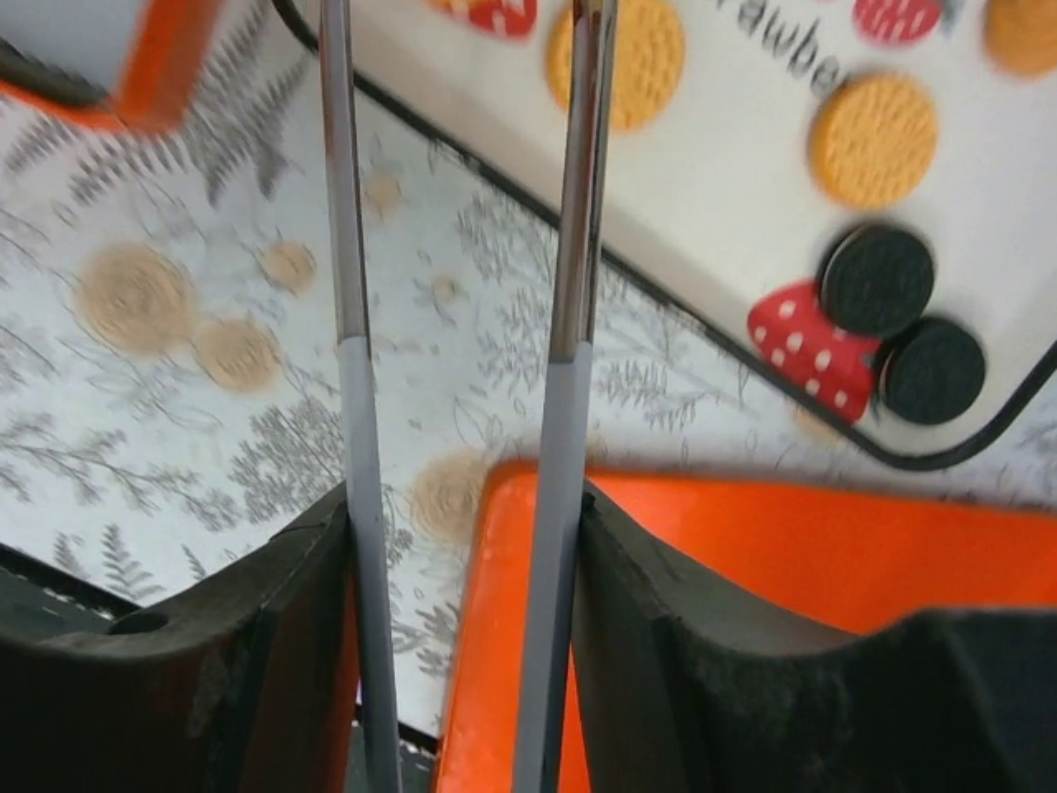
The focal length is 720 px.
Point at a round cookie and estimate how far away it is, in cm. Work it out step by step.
Pixel: (874, 132)
Opposite edges: (872, 75), (872, 208)
Size in pixels = 208 − 75 = 133 px
Physical size ≈ 4.8 cm
Depth = focal length × physical size / size in pixels = 720 × 4.8 / 133 = 26.0 cm
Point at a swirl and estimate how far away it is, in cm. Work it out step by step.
Pixel: (136, 301)
Opposite edges: (76, 299), (192, 299)
Size in pixels = 192 − 76 = 116 px
Physical size ≈ 4.1 cm
Depth = focal length × physical size / size in pixels = 720 × 4.1 / 116 = 25.4 cm
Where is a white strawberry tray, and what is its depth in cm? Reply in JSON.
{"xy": [1034, 207], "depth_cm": 29.2}
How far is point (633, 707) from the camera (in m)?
0.080
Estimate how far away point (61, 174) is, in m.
0.243
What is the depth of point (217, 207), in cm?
25.3
